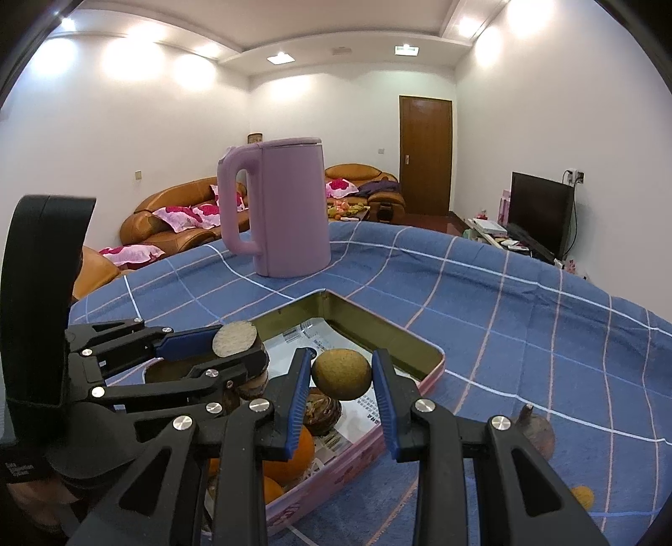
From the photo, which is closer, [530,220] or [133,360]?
[133,360]

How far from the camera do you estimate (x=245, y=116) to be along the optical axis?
356.0 centimetres

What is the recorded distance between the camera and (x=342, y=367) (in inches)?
4.42

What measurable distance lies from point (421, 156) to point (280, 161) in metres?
4.120

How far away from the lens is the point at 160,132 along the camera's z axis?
2.017m

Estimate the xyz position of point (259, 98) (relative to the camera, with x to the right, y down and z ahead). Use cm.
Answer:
(-139.9, -337.5, 349.0)

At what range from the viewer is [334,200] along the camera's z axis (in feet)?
9.350

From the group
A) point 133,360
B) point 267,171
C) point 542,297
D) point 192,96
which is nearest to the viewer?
point 133,360

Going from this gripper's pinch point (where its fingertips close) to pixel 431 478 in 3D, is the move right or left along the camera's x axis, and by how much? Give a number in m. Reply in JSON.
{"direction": "right", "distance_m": 0.021}

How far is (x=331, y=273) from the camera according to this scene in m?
0.408

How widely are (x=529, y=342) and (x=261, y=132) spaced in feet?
15.760

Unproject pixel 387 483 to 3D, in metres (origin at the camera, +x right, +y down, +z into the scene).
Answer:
(0.031, 0.126, 0.130)

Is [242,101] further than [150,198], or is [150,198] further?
[242,101]

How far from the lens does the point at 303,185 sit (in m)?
0.353

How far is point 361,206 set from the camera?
2302 mm

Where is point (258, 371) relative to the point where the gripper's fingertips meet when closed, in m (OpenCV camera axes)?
(-0.051, 0.015, 0.022)

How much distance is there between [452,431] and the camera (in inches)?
2.43

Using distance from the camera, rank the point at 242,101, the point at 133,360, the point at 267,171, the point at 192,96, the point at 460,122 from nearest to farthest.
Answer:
the point at 133,360 → the point at 267,171 → the point at 192,96 → the point at 460,122 → the point at 242,101

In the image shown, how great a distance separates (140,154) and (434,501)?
3.154 meters

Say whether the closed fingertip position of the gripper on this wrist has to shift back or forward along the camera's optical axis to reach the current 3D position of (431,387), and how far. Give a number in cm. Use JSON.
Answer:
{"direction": "forward", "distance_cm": 3.4}

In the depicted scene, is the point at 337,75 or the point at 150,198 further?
the point at 337,75

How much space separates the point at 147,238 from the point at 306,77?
362.8 centimetres

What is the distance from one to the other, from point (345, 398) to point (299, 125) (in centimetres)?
456.9

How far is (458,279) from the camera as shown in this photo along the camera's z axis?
1.078ft

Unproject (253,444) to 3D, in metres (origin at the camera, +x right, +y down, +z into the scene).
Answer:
(-0.023, 0.043, 0.059)

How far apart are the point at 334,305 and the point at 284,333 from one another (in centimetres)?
5.9

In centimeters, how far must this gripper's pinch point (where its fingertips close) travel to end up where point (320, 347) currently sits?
12.8
